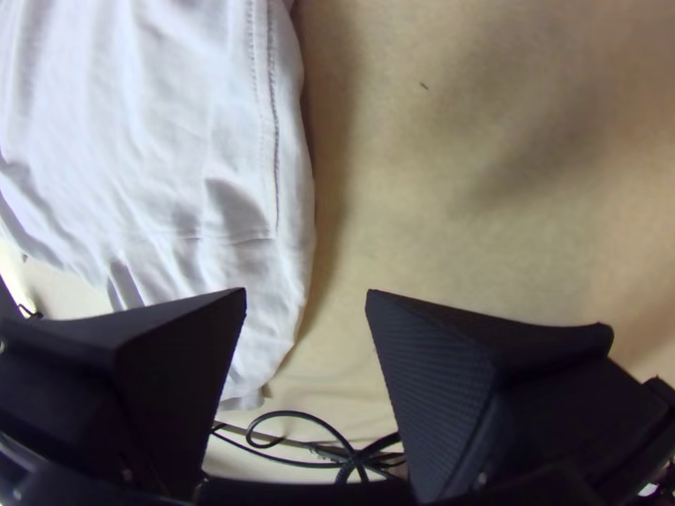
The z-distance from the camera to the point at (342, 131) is 12.5 centimetres.
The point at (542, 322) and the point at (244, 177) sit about 17.5 centimetres from each other.
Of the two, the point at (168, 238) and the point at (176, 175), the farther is the point at (168, 238).
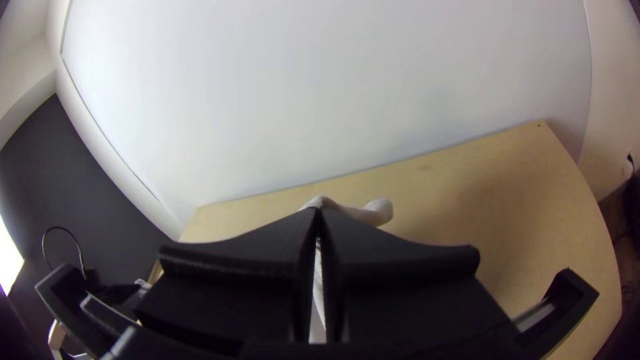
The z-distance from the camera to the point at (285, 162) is 61.8 centimetres.
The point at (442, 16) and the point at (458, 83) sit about 14.0 centimetres from each other.
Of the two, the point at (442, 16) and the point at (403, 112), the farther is the point at (403, 112).
